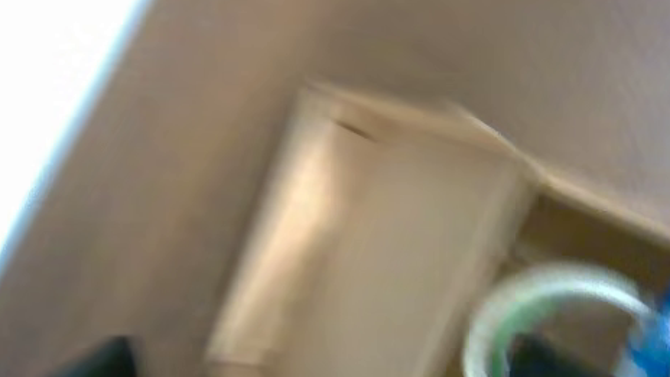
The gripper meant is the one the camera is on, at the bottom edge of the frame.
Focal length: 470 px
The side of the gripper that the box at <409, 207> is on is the right.
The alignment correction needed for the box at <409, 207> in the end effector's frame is 4.2 cm right and 4.6 cm down.
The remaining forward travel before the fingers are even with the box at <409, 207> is 15.2 cm.
